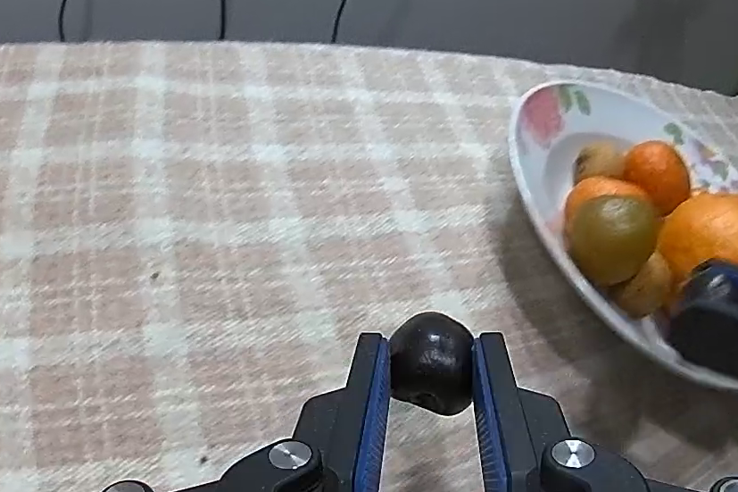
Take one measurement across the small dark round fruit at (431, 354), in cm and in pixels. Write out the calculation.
True size ≈ 2.4 cm
Edges: (430, 410), (432, 311)
Apparent size = √((432 − 430)² + (410 − 311)²) = 99 px
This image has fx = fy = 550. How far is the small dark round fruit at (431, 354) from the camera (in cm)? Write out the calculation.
Depth = focal length × true size / apparent size = 550 × 2.4 / 99 = 13.3 cm
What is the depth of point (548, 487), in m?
0.076
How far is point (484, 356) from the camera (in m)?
0.114
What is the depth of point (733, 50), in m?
0.759
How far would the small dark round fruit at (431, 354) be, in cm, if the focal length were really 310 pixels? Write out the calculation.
Depth = focal length × true size / apparent size = 310 × 2.4 / 99 = 7.5 cm
